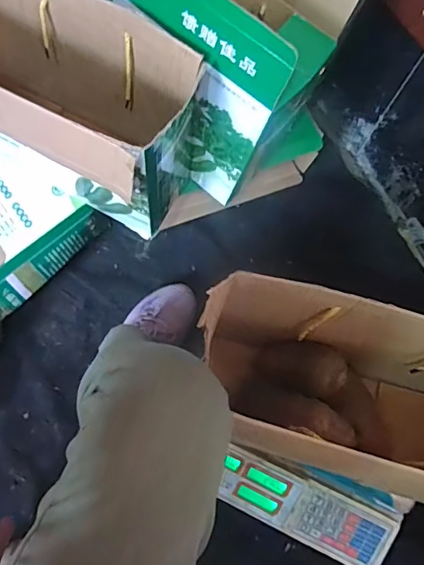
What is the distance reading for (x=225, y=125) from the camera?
0.626 m

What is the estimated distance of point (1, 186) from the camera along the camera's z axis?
2.469ft

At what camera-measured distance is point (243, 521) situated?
733 millimetres

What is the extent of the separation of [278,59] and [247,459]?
0.532 meters

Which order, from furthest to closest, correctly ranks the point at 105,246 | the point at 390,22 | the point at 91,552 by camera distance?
the point at 105,246 > the point at 390,22 > the point at 91,552

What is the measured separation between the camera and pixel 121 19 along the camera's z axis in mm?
546

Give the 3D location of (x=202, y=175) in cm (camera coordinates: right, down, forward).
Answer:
(-1.7, -17.5, 76.3)

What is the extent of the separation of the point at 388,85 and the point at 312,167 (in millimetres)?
211

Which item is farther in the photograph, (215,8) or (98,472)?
(215,8)

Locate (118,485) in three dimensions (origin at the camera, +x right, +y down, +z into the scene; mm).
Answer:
(-62, 131, 321)

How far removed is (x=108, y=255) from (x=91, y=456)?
0.537 metres

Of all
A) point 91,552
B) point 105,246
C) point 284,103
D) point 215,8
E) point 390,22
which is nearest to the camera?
point 91,552

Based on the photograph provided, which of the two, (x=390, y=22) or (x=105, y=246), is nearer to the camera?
(x=390, y=22)

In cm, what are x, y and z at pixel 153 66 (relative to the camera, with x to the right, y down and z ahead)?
(-7.7, -28.2, 59.4)

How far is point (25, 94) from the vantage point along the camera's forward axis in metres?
0.781

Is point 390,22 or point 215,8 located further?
point 390,22

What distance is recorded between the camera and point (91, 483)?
33.5 centimetres

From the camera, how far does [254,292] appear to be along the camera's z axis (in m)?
0.530

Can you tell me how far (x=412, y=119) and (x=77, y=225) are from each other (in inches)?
22.45

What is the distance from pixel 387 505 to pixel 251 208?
53.1 centimetres

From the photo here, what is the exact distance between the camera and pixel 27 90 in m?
0.773

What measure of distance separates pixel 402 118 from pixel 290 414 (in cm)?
52.3

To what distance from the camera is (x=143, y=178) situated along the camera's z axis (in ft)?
1.815
